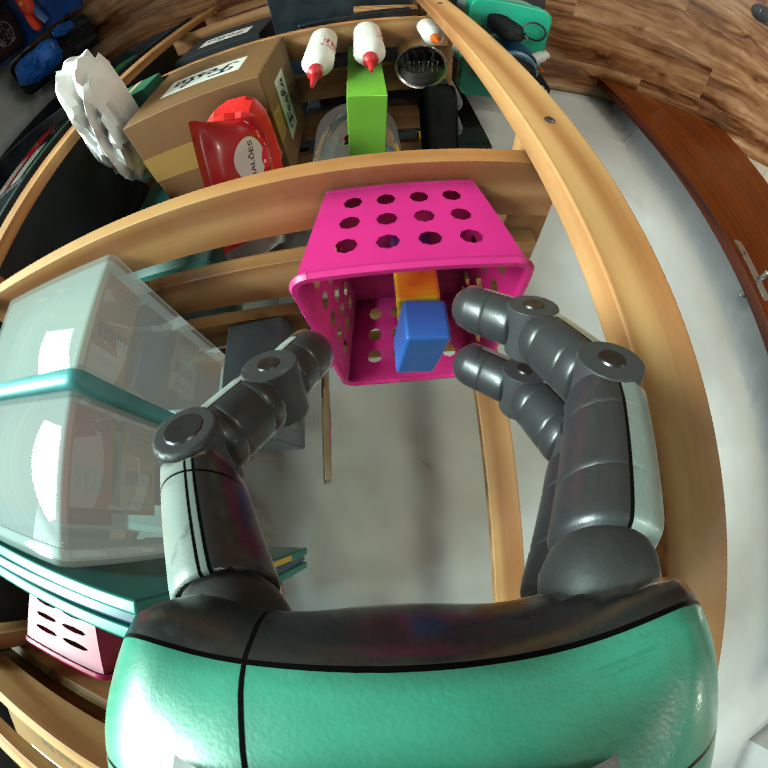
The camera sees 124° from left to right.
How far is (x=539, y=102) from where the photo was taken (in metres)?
0.18

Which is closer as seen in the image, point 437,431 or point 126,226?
point 126,226

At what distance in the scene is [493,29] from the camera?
47.2cm

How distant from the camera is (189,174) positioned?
0.39 m

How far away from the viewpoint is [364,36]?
0.29 metres

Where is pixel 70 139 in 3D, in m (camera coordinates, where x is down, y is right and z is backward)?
(-0.368, -0.472, -0.293)

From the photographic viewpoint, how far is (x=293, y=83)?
0.41 metres

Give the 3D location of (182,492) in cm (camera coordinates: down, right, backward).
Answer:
(2.2, -4.2, -6.3)

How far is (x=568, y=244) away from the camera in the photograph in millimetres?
699

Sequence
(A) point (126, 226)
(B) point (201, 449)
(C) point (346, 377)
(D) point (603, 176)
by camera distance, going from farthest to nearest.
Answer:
(C) point (346, 377), (A) point (126, 226), (D) point (603, 176), (B) point (201, 449)

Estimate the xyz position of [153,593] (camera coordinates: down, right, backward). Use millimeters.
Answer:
(115, -126, -143)

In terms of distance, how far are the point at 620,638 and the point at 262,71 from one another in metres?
0.49

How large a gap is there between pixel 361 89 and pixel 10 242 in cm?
46.6

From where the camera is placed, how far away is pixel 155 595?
0.460 feet

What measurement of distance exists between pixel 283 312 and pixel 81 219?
1.730 feet

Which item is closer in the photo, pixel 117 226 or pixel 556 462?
pixel 556 462

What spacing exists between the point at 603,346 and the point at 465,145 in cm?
93.7

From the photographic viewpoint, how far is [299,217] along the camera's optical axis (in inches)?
9.06

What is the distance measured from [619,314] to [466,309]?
0.248 ft

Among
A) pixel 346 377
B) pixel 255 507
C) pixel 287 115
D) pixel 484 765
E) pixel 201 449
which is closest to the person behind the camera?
pixel 484 765

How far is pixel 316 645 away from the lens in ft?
0.09

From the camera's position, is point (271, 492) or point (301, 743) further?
point (271, 492)

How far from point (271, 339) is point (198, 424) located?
28.2 cm
